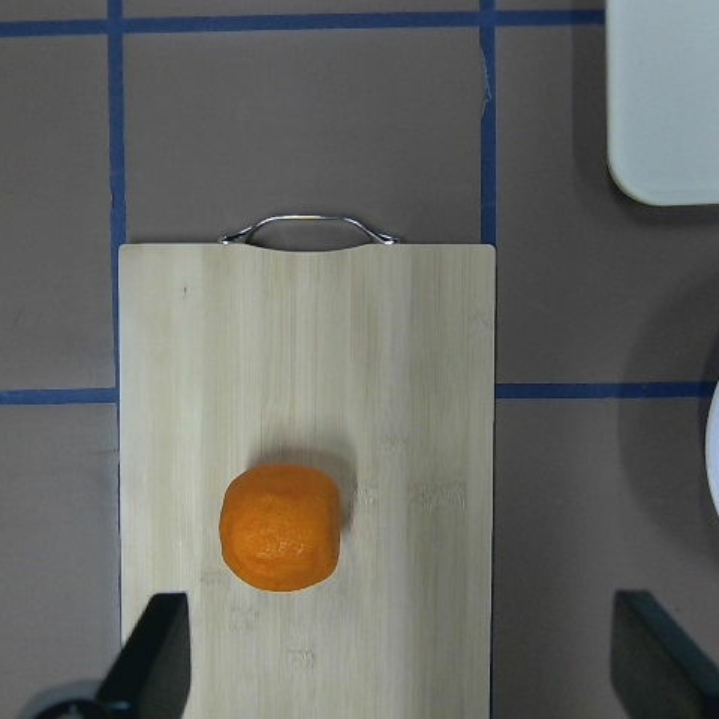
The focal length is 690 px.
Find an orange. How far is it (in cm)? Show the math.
Position in the image: (282, 508)
Opposite edges: (279, 465), (279, 590)
Apparent span = 590 - 465 = 125 px
Real span ~ 7.1 cm
Distance = focal length * real span / apparent span = 690 * 7.1 / 125 = 39.2 cm
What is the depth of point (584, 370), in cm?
45.1
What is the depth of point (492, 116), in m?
0.446
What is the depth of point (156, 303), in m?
0.447
